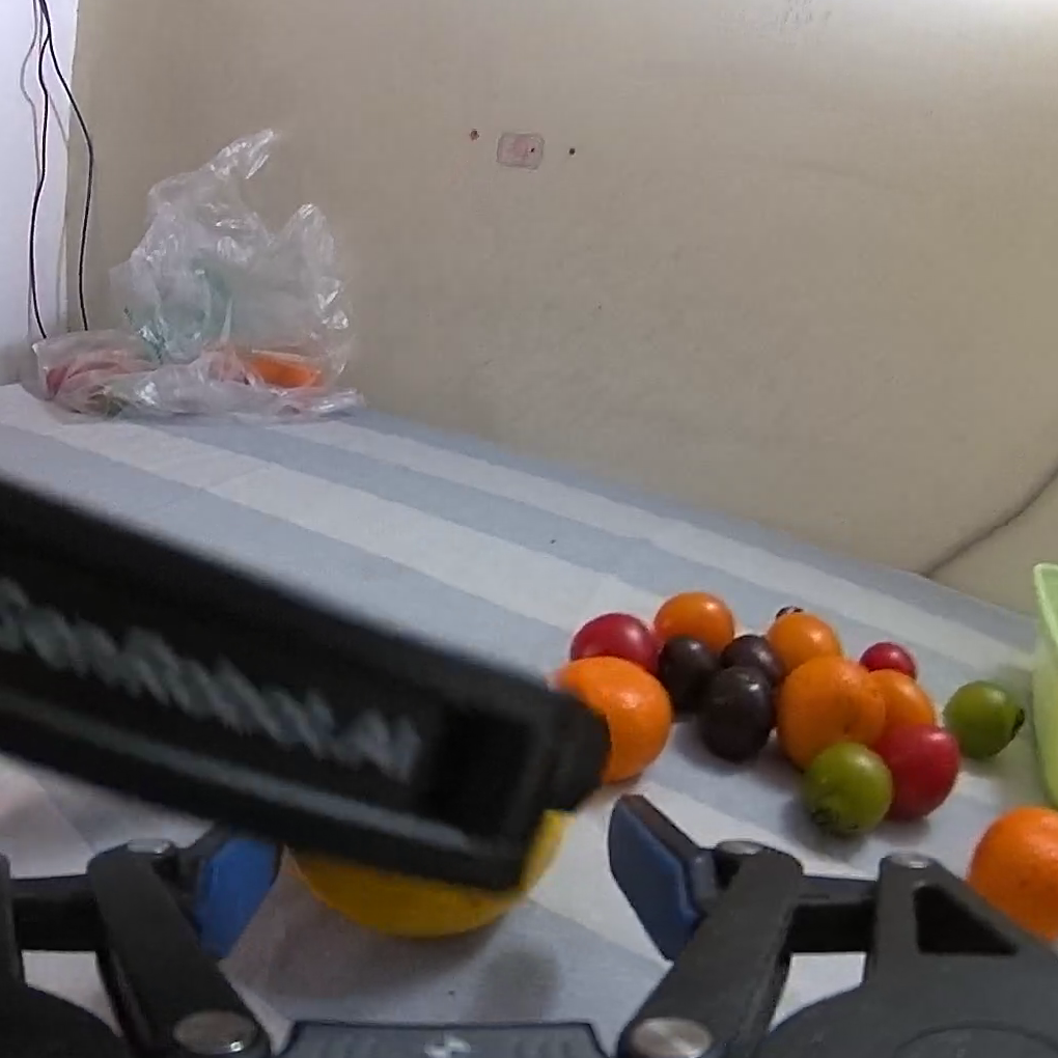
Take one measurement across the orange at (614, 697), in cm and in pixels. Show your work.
Real size: about 3.5 cm
Edges: (594, 657), (649, 764)
Size in pixels = sqrt((649 - 594)^2 + (764 - 657)^2) = 120 px
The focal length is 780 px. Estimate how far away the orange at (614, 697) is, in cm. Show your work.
Depth = focal length * real size / size in pixels = 780 * 3.5 / 120 = 22.8 cm
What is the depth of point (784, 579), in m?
0.381
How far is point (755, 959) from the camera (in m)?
0.068
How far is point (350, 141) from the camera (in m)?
0.538
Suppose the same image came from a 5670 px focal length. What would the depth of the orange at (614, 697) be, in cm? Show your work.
Depth = focal length * real size / size in pixels = 5670 * 3.5 / 120 = 165.4 cm
